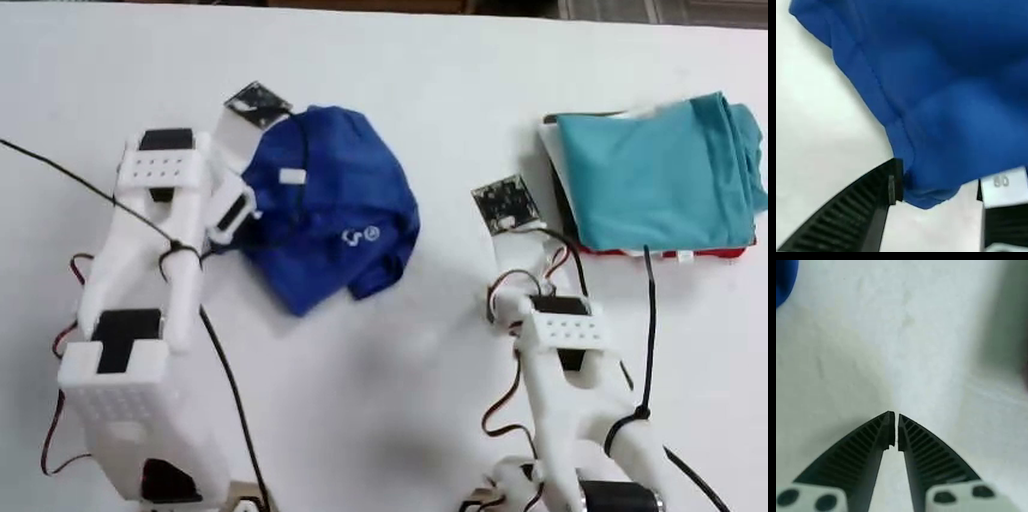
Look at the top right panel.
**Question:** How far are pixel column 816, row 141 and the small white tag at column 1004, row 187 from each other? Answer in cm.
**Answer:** 10.3

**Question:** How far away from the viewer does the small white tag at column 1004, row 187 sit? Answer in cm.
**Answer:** 9.7

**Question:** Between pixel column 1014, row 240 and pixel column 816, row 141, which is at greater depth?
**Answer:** pixel column 816, row 141

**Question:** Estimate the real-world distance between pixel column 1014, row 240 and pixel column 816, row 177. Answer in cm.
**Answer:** 11.7

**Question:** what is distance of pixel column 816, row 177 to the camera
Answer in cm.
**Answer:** 16.6

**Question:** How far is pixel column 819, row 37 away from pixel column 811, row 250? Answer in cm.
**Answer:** 9.9

